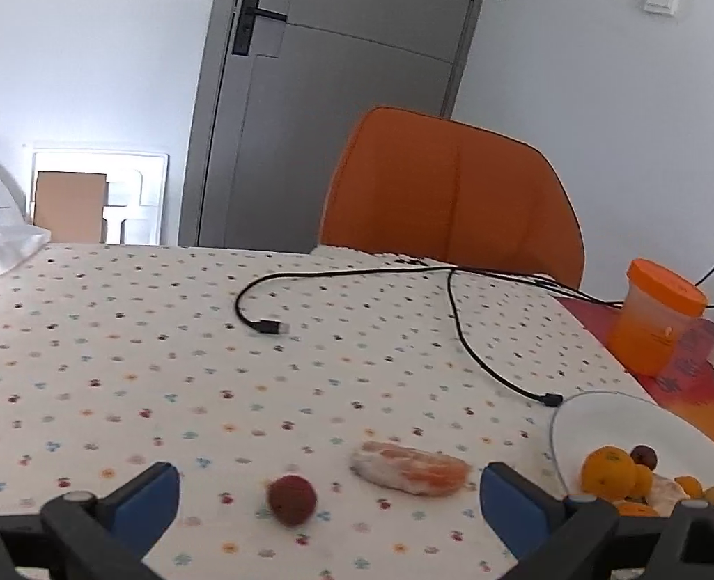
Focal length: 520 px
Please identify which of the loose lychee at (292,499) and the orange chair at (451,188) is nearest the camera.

loose lychee

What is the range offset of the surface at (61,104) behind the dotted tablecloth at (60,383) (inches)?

43.3

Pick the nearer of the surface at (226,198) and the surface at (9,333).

surface at (9,333)

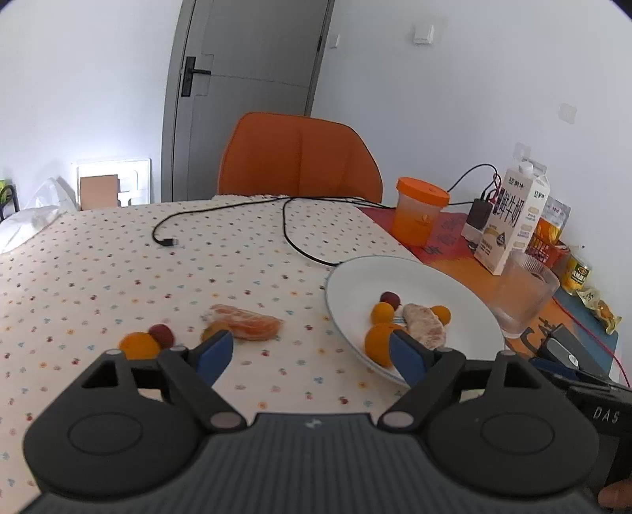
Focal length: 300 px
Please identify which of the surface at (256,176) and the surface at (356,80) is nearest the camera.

surface at (256,176)

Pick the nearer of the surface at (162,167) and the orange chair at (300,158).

orange chair at (300,158)

